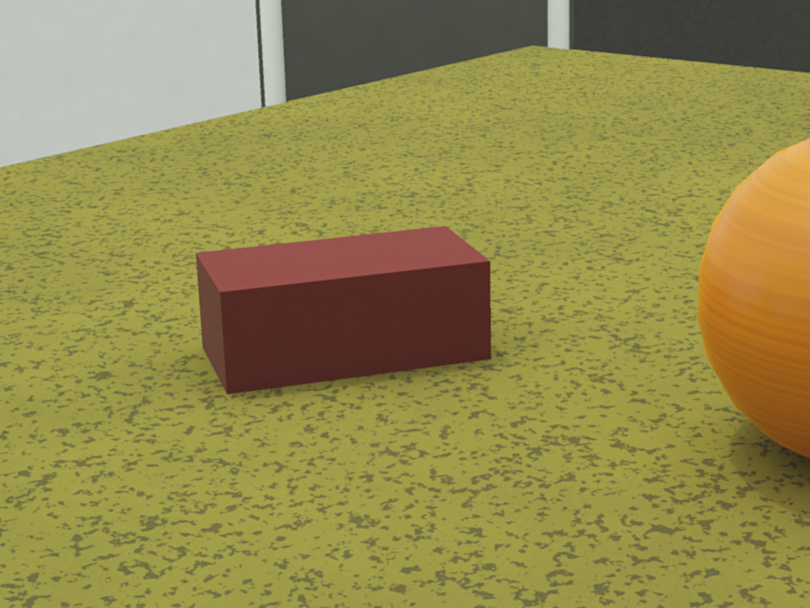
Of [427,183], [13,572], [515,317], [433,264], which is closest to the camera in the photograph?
[13,572]

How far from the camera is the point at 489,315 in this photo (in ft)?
1.17

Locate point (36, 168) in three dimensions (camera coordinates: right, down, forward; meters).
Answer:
(-0.137, -0.050, 0.564)

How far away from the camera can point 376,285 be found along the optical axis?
0.34 meters

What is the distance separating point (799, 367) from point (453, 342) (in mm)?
104

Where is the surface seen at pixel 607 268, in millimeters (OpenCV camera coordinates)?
(57, -10, 425)

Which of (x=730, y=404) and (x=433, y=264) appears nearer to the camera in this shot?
(x=730, y=404)

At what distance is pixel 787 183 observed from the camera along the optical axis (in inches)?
10.91

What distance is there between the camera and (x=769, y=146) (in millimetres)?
566

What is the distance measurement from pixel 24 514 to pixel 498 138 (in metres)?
0.34

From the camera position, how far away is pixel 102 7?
3.47 metres

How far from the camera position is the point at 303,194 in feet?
1.69

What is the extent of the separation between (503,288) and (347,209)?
0.10 meters

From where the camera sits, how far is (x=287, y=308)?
0.34 meters

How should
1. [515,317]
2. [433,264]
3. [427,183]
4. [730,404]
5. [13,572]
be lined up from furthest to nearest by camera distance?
[427,183], [515,317], [433,264], [730,404], [13,572]

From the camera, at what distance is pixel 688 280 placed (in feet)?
1.35

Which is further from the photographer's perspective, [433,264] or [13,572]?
[433,264]

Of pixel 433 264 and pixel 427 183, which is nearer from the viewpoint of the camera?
pixel 433 264

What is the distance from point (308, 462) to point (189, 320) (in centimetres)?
9.8

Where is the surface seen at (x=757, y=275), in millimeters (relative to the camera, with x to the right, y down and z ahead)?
(64, -5, 274)

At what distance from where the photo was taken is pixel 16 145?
140.70 inches

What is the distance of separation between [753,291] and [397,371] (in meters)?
0.10

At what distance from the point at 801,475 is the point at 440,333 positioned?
0.10 metres
